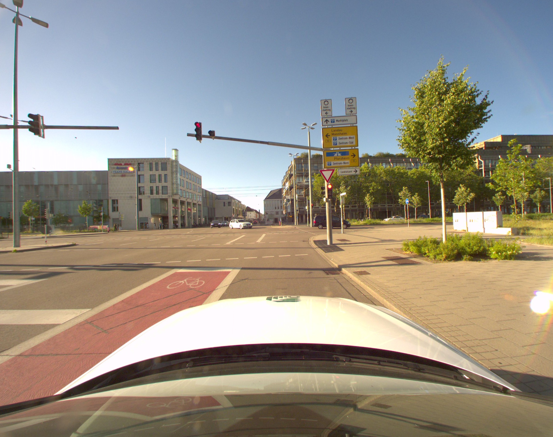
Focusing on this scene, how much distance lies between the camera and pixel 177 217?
76.7m

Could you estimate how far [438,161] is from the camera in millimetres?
7236

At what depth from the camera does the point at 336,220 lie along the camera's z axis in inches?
993

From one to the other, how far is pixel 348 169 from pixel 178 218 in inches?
2622

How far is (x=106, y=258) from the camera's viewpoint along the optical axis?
8.35m

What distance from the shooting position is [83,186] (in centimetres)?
5978

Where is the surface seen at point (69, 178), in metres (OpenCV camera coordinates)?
(-60.94, -11.09, 59.70)

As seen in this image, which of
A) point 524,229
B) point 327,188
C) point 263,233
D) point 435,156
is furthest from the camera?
point 327,188

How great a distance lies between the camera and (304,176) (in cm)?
6729

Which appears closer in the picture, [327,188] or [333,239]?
[333,239]

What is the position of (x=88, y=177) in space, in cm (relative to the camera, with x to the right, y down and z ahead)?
(-5556, -1135, 6004)

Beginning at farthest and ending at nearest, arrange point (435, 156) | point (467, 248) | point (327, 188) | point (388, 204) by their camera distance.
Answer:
point (388, 204), point (327, 188), point (435, 156), point (467, 248)

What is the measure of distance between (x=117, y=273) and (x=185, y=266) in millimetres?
1808

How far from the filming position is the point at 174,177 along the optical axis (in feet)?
205

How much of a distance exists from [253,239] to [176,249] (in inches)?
233

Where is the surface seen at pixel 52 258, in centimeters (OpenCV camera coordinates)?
(-950, 170, 861)

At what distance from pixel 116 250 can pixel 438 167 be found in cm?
1502

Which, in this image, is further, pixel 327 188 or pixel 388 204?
pixel 388 204

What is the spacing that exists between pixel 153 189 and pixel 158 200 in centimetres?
361

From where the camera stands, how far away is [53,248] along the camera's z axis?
1197cm

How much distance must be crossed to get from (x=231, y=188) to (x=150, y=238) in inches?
680

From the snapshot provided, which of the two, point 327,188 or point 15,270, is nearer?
point 15,270

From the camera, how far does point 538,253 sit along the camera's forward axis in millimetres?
6211
